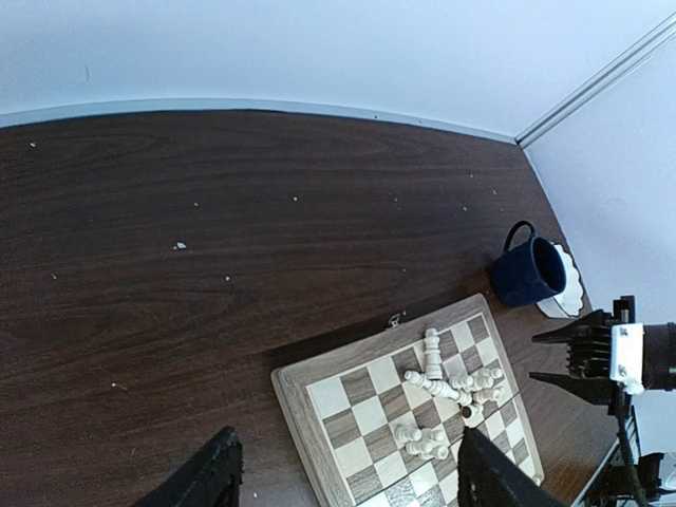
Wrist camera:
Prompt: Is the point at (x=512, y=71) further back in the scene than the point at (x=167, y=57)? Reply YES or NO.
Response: YES

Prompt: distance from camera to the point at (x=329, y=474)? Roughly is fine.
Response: 27 cm

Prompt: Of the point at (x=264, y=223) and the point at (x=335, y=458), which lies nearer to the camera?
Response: the point at (x=335, y=458)

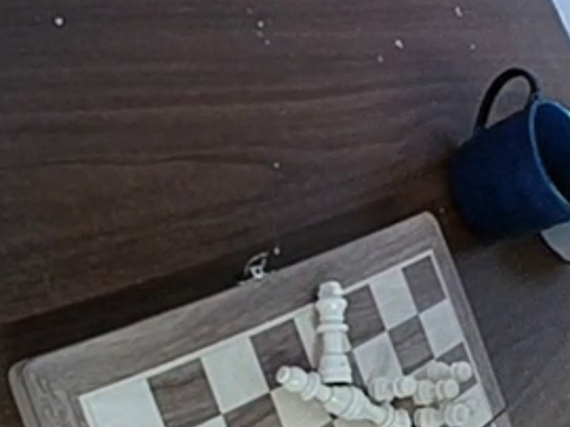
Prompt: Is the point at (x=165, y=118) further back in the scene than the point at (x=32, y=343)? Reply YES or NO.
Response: YES

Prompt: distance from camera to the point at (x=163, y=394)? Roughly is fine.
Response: 31 cm

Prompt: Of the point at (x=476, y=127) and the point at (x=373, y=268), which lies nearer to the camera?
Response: the point at (x=373, y=268)

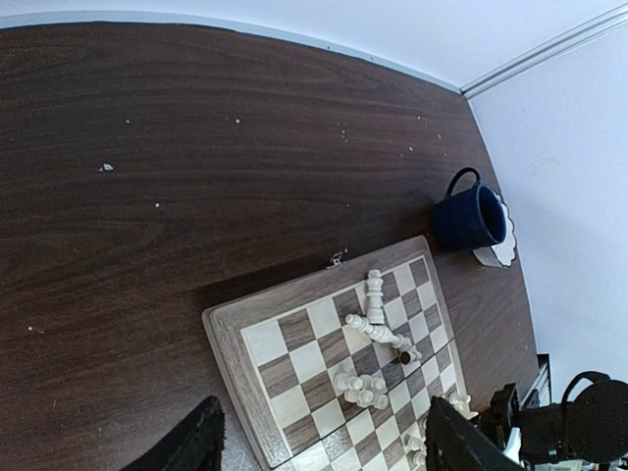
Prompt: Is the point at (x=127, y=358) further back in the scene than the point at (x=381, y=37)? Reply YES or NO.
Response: NO

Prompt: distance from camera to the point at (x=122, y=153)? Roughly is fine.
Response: 24 cm

